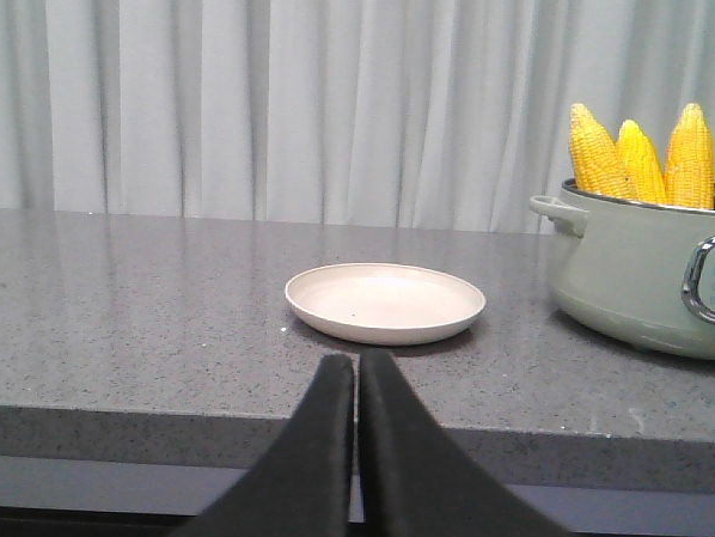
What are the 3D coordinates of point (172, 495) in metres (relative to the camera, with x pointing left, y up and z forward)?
(0.127, -0.156, 0.416)

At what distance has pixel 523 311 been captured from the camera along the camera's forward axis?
2.071 feet

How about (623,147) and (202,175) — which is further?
(202,175)

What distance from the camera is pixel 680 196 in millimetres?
624

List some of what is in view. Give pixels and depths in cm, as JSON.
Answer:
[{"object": "cobs", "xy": [640, 160], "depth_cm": 63.7}, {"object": "beige plate", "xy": [385, 303], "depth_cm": 61.9}]

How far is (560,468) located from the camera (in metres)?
0.41

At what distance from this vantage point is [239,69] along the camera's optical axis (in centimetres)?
94.7

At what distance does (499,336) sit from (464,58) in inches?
21.80

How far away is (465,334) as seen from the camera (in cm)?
56.3

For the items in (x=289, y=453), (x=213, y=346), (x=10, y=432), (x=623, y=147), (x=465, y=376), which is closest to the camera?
(x=289, y=453)

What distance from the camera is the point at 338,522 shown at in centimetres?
6.7

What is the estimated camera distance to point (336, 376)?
84 mm

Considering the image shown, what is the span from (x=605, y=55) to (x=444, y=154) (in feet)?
0.95

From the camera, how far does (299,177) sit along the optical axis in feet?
3.26

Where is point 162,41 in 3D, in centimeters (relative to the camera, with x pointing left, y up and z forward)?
(31.5, 36.6, 94.3)

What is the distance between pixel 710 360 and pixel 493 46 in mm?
603

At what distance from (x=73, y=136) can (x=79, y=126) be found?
0.85 inches

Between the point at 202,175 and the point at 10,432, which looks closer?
the point at 10,432
